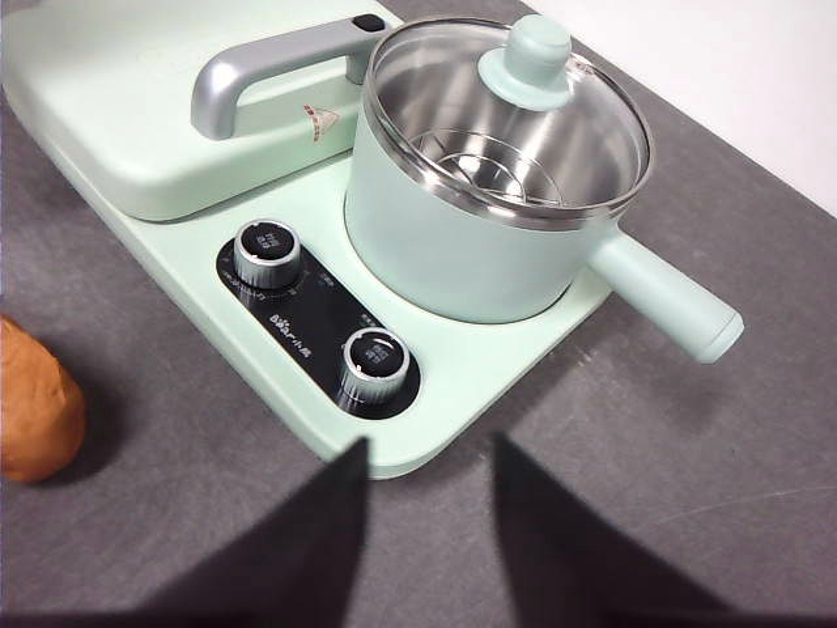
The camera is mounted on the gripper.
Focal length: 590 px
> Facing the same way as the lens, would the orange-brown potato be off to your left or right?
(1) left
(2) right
1
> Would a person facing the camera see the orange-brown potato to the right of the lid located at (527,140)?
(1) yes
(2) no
1
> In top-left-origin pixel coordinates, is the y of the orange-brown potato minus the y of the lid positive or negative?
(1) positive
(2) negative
1
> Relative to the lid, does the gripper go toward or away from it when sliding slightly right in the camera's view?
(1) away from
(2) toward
2
